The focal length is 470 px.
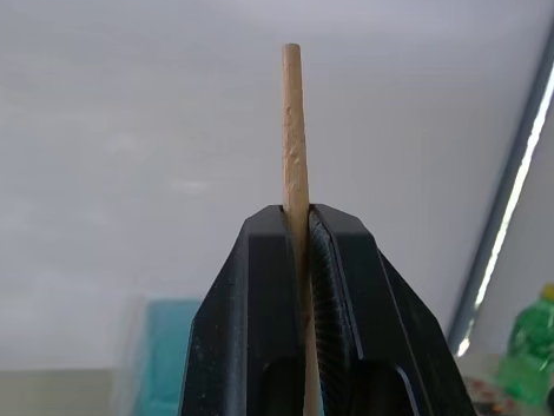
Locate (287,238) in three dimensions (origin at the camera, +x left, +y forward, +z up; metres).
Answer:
(-0.001, 0.075, -0.005)

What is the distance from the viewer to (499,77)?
844mm

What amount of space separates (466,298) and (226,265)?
3.347 ft

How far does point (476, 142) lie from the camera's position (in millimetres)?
867

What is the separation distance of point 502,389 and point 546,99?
1.801ft

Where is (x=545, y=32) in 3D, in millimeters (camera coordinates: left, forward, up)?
(-484, 849, 319)

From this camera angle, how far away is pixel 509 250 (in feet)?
3.221

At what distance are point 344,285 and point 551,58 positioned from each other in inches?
38.35

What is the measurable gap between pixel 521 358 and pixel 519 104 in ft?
1.583

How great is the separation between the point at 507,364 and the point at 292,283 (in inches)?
26.49

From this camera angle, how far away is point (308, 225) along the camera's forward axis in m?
0.092

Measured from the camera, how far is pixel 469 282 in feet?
3.230

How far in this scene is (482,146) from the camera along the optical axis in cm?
87.6

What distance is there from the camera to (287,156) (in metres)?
0.102

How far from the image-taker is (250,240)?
0.245 ft

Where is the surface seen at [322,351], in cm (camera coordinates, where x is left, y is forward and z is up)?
(-0.7, 7.3, -2.2)

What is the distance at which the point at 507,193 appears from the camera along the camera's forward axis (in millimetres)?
926
